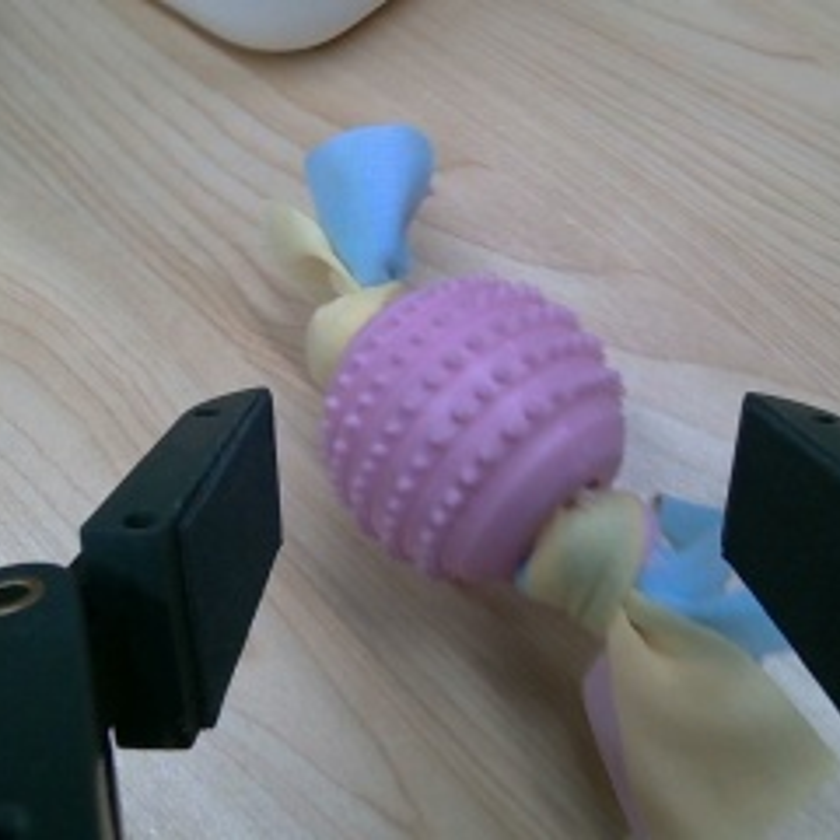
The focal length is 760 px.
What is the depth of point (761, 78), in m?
0.223
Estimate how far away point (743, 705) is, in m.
0.118
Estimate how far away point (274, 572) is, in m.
0.166
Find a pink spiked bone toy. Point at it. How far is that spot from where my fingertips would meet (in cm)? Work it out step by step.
Where the fingertips would meet: at (500, 464), depth ≈ 11.2 cm
Pink spiked bone toy: at (474, 428), depth ≈ 12.0 cm
Forward = object depth - fingertip depth = 12.0 - 11.2 = 0.8 cm
Right of the fingertips ≈ -0.3 cm
Down from the fingertips ≈ -0.5 cm
Total distance = √(forward² + right² + down²) = √(0.8² + (-0.3)² + (-0.5)²) = 1.0 cm
